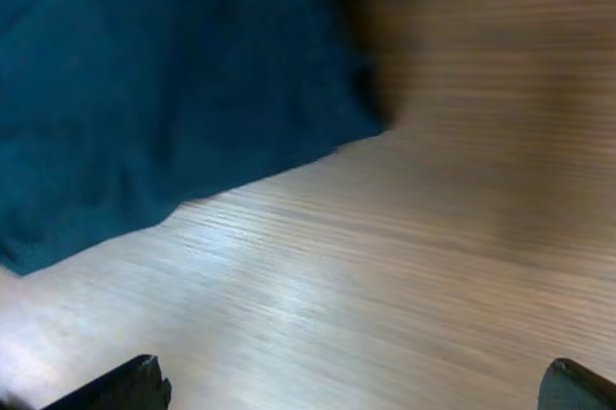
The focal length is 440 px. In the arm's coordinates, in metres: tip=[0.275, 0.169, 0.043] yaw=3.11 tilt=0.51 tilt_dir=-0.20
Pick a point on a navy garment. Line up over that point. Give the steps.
Navy garment: pixel (131, 93)
Going straight down, the gripper lands at: (436, 277)
Offset right in the image ≈ -0.135 m
Offset up in the image ≈ 0.053 m
Image right, in the arm's axes = (cos(yaw), sin(yaw)) = (cos(3.11), sin(3.11)) = (-1.000, 0.032)
Image up, in the arm's axes = (-sin(yaw), cos(yaw)) = (-0.032, -1.000)
Move = offset right * image right + offset up * image up = -0.135 * (-1.000, 0.032) + 0.053 * (-0.032, -1.000) = (0.133, -0.057) m
New position = tip + move = (0.275, 0.169) + (0.133, -0.057) = (0.408, 0.112) m
Length of the move = sqrt(0.133^2 + (-0.057)^2) = 0.145 m
Already lined up (within 0.02 m)? 0.145 >= 0.02, so no
